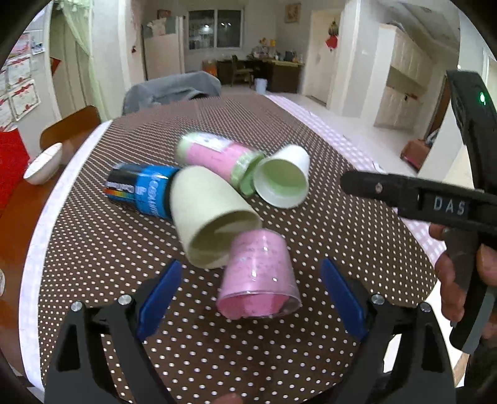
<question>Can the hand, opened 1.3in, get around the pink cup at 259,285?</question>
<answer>no</answer>
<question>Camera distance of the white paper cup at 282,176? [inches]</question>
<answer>10.0in</answer>
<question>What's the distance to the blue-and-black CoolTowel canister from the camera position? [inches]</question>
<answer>7.8in</answer>
